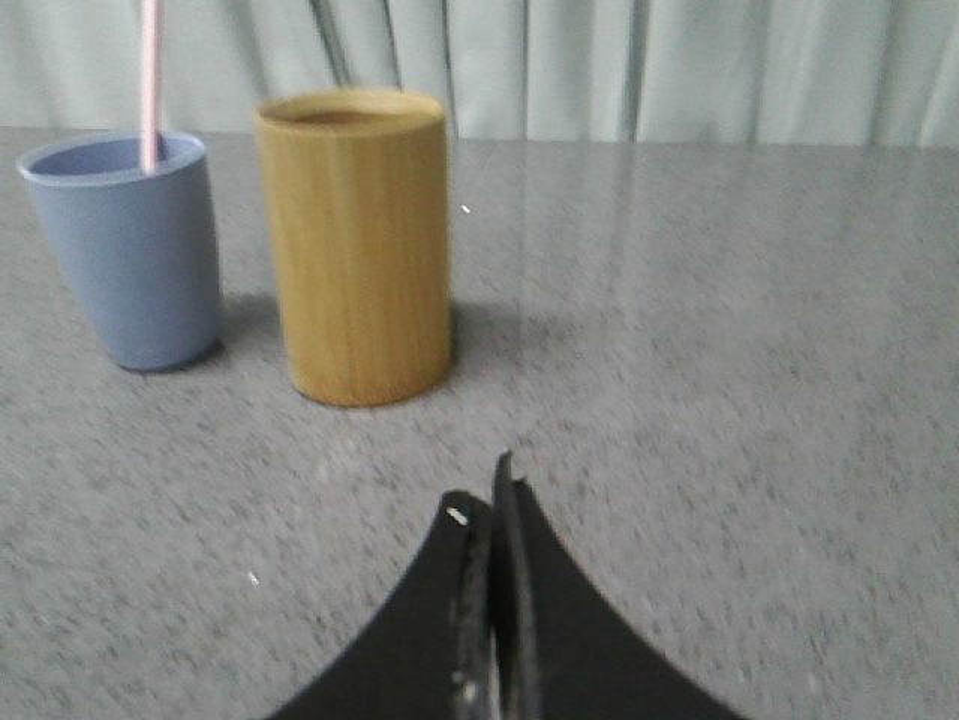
Operator: Of the bamboo cylinder at <351, 158> or the blue cup, which would a right-moving sweep hit last?
Robot: the bamboo cylinder
Operator: If the blue cup rolls and bumps the bamboo cylinder at <351, 158>, does the bamboo cylinder at <351, 158> get pushed right or left as the camera sees it?
Robot: right
